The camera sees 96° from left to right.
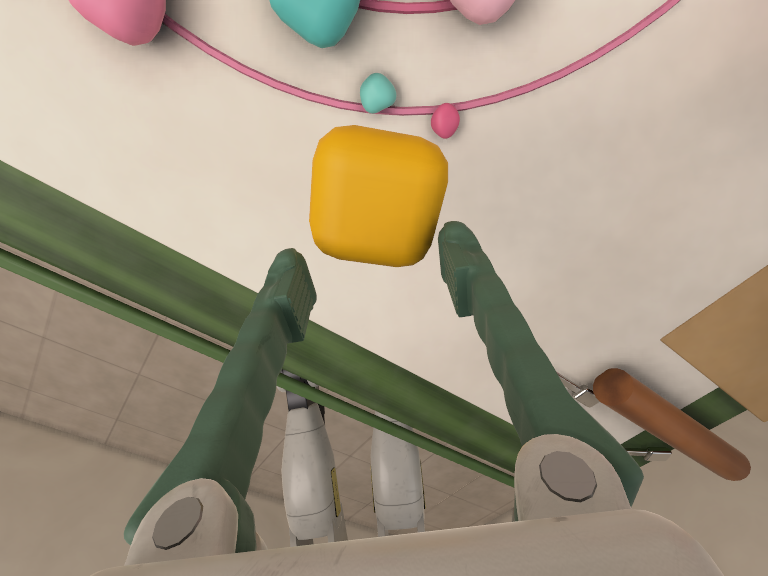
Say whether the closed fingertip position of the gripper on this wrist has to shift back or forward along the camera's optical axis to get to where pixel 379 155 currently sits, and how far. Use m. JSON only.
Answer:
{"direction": "back", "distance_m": 0.033}

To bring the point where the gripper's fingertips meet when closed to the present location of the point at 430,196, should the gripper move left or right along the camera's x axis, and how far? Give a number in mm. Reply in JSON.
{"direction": "right", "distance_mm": 25}

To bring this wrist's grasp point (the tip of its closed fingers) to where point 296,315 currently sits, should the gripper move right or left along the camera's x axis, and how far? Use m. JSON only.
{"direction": "left", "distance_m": 0.033}

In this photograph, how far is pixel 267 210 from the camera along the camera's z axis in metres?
0.343

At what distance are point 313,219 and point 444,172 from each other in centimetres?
6.4

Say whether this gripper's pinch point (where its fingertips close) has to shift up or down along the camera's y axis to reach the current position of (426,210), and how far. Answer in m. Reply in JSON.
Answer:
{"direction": "up", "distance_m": 0.024}

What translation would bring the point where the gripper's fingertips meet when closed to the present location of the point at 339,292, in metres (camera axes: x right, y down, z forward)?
(-0.046, 0.016, 0.220)

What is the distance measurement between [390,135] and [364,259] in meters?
0.057

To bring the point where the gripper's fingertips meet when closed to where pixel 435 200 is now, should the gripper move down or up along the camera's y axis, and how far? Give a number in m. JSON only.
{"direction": "up", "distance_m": 0.028}

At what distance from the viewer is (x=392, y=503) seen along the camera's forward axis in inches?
26.69

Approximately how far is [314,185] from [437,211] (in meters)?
0.057

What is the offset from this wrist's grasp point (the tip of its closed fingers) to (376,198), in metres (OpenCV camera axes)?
(0.002, -0.028, -0.027)

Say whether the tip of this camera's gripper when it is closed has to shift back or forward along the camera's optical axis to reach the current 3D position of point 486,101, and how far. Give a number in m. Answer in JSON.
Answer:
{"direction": "forward", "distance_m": 0.118}

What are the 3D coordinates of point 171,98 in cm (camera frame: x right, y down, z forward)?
(-17.9, -16.0, 29.0)

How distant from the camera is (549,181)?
0.335 meters

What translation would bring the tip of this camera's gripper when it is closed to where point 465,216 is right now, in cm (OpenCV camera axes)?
(8.8, -6.2, 17.5)

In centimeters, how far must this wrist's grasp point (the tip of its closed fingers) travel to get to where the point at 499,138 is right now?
21.5

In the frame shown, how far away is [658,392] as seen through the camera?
501 millimetres

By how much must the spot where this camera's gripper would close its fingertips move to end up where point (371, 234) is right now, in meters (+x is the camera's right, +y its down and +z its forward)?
(-0.001, -0.013, -0.018)

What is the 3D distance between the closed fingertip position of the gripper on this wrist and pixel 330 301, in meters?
0.235
